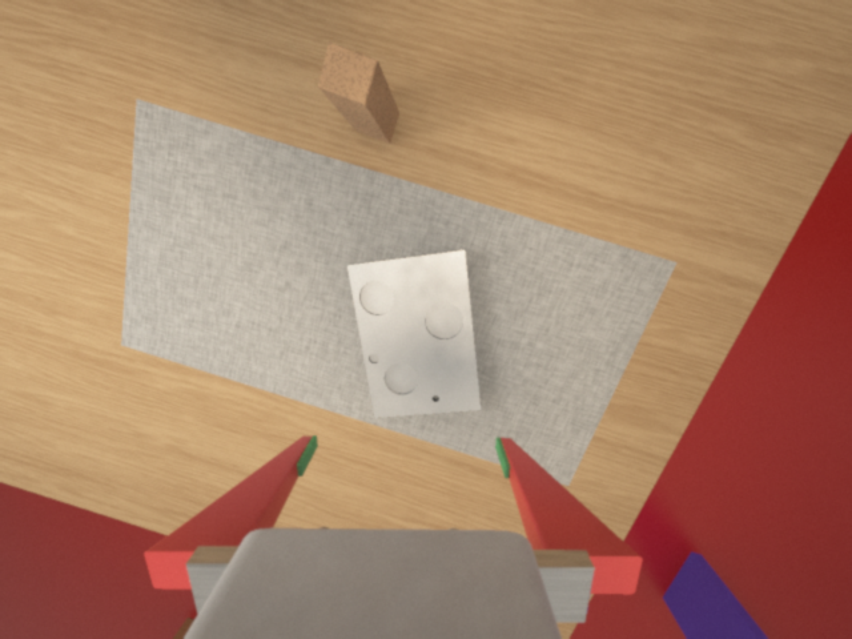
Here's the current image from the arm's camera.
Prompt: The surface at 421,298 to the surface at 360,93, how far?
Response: about 0.156 m

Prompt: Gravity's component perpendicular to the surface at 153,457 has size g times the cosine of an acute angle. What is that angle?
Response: about 0 degrees

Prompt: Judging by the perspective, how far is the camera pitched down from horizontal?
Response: about 76 degrees

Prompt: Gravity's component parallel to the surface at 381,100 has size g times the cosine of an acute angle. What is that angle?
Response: about 0 degrees

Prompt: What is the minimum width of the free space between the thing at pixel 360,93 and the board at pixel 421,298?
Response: about 0.095 m

